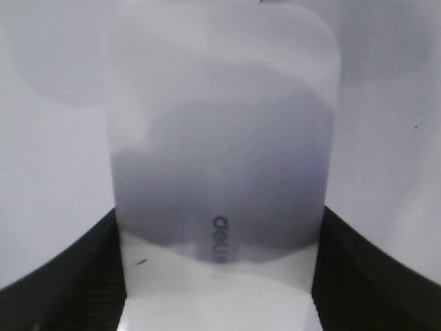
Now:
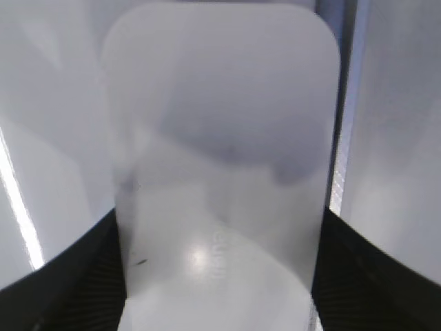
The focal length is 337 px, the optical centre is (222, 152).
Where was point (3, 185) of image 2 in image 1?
[85, 173]
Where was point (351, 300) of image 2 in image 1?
on the gripper
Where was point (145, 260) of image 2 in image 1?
moved
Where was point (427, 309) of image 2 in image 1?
on the gripper
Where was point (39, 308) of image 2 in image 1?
on the gripper
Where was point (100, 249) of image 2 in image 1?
on the gripper
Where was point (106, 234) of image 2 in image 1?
on the gripper
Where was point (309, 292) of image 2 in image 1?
moved
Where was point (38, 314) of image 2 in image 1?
on the gripper
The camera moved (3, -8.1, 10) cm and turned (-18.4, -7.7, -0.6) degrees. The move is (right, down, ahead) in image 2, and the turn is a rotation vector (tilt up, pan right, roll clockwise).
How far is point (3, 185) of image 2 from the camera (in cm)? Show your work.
In image 1: (85, 173)
Lens distortion: small
With the camera's turn undone = (85, 173) rotated by (18.4, 7.7, 0.6) degrees = (133, 63)
Shift in x = 133 − 3 = 130 px
Pixels from centre = 133 − 222 = -89 px
Depth = (focal length × move right − pixels from centre × move ahead) ÷ shift = (337 × 3 − (-89) × 10) ÷ 130 = (1011 − (-890)) ÷ 130 = 1901 ÷ 130 = 14.6 cm
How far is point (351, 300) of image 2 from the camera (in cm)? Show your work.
In image 1: it moves with the camera, so can't triangulate
Estimated depth ≈ 8.2 cm
